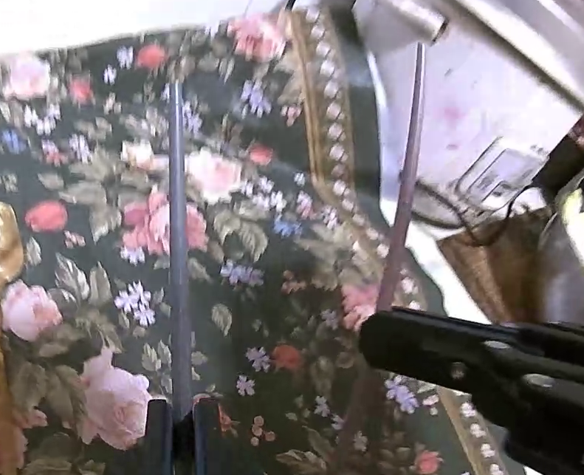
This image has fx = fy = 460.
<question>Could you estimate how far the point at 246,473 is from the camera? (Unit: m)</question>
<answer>It's roughly 0.084 m from the lens.</answer>
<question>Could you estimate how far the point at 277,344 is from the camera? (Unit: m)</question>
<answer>It's roughly 0.265 m from the lens.</answer>
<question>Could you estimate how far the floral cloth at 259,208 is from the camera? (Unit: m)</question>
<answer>It's roughly 0.348 m from the lens.</answer>
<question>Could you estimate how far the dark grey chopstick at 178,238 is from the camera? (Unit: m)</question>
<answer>It's roughly 0.143 m from the lens.</answer>
